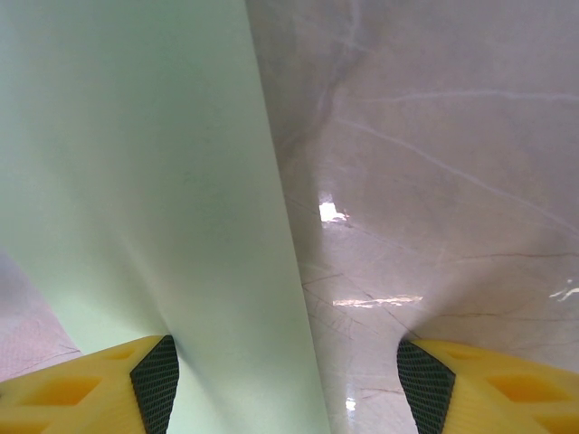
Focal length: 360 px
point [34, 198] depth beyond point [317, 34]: 0.03 meters.
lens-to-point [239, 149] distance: 0.06 meters.
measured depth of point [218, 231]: 0.07 meters.
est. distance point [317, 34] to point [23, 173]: 0.07 meters.
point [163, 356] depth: 0.09 meters.
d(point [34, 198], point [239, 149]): 0.06 meters.
